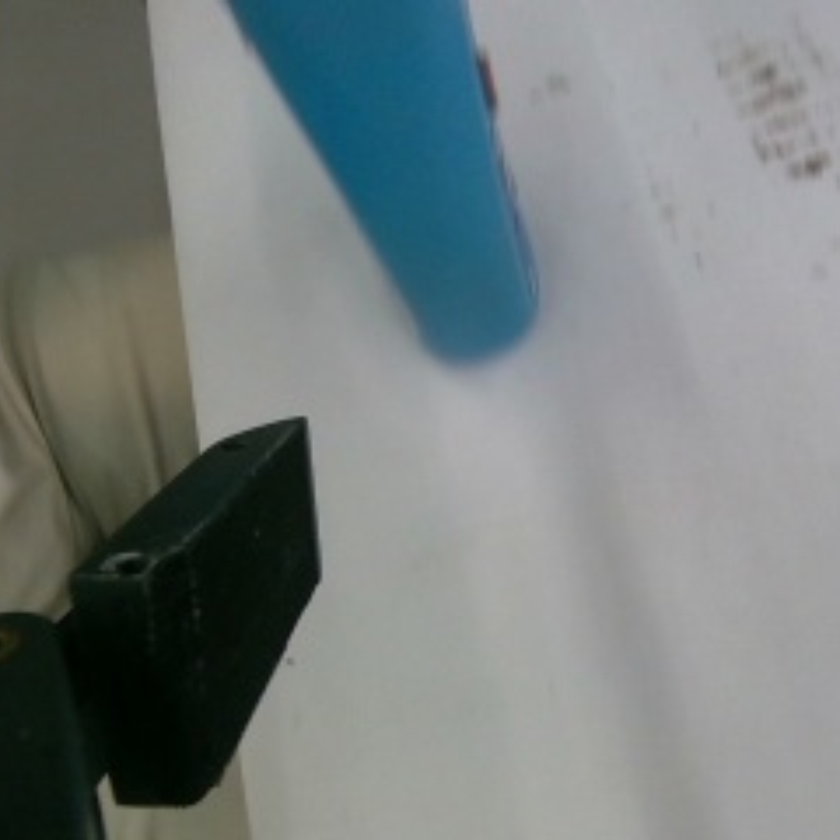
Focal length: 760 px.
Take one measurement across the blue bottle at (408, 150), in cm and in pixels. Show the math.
Physical span: about 3.7 cm
Edge pixels: (341, 190), (489, 103)
Span in pixels = sqrt((489 - 341)^2 + (190 - 103)^2) = 172 px
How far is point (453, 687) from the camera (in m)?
0.23
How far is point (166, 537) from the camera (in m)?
0.07
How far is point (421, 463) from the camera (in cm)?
25.6
